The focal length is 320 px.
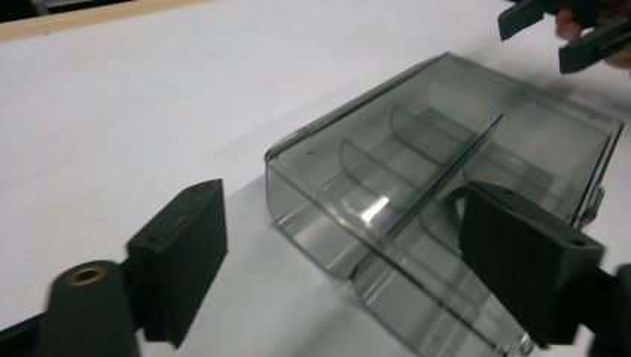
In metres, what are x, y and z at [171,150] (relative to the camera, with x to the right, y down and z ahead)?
(-0.096, -0.019, 0.215)

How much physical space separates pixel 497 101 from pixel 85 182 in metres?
0.284

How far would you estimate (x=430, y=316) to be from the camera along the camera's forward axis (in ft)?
0.518

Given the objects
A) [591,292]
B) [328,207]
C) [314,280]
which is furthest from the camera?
[314,280]

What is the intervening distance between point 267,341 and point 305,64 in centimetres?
25.2

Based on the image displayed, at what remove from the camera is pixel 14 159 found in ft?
0.638

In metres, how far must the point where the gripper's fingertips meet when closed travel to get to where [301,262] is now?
0.071

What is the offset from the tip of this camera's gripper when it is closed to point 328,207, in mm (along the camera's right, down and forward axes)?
(-4, 5, 24)

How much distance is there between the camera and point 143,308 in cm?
6.5

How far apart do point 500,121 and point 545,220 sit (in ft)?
0.659

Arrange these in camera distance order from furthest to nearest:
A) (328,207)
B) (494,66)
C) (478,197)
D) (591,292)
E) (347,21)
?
(347,21)
(494,66)
(328,207)
(478,197)
(591,292)

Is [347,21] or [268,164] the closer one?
[268,164]

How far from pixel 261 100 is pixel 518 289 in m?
0.231

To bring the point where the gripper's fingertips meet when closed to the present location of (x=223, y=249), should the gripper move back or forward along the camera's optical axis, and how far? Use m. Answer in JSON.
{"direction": "back", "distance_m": 0.021}

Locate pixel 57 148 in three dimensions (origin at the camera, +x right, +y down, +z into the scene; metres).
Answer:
(-0.165, -0.020, 0.205)

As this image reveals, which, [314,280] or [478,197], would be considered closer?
[478,197]

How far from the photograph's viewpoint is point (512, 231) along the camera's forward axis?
7.6 centimetres

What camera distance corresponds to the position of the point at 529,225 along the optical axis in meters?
0.071

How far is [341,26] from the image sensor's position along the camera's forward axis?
15.21 inches

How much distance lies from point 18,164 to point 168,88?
0.112m

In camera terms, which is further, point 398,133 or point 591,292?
point 398,133

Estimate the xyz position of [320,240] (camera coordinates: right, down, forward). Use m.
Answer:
(0.003, 0.034, 0.179)

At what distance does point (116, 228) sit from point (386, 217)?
152mm

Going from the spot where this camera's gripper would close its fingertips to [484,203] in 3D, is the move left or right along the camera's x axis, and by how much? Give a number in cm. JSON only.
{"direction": "right", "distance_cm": 3.5}

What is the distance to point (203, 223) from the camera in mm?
79

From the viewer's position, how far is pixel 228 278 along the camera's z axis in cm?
16.1

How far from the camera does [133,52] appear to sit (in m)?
0.292
